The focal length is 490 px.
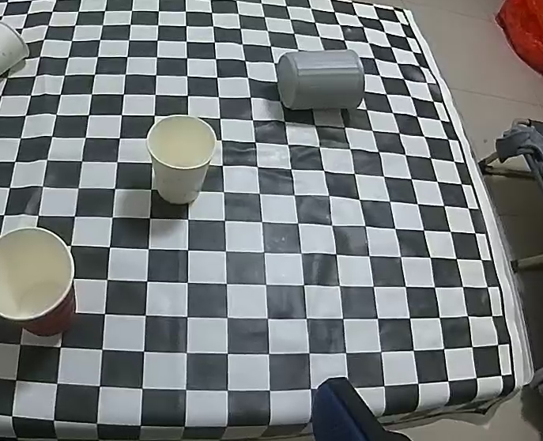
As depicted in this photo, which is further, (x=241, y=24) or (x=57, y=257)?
(x=241, y=24)

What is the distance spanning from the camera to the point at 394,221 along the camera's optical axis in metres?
0.639

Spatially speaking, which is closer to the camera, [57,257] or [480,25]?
[57,257]

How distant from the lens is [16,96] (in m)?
0.615

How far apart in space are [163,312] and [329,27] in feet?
1.898

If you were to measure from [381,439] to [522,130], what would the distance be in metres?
1.666

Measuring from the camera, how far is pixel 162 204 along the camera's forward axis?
578 mm

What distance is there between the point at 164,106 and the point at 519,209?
5.121ft

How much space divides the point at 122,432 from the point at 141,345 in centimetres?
9.6

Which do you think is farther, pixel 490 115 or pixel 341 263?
pixel 490 115

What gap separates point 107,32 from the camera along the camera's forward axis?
27.92 inches

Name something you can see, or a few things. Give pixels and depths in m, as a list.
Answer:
- grey cup (319,78): 0.640 m

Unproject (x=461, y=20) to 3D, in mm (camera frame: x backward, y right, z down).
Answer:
(-2284, 1057, -1026)

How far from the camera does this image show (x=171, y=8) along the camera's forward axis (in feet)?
2.506

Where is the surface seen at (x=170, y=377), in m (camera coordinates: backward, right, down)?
(-0.483, -0.101, 0.164)

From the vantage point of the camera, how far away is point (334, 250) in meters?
0.598

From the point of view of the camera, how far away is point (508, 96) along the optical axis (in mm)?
2050

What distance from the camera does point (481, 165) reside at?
5.640 feet
